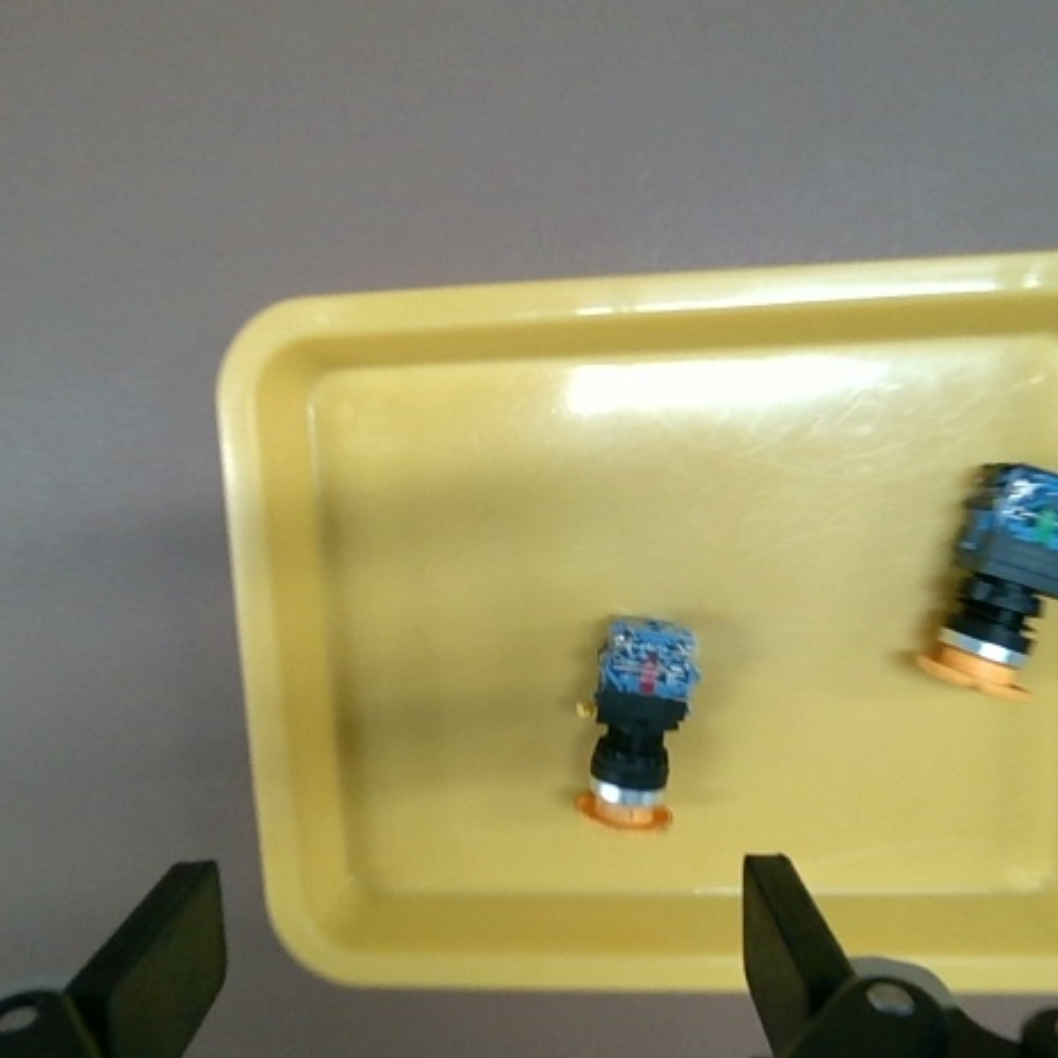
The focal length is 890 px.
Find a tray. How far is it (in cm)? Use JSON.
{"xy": [448, 573], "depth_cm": 34.7}
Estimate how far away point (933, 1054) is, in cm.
9.5
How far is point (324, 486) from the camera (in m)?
0.35
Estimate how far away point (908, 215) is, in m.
0.31
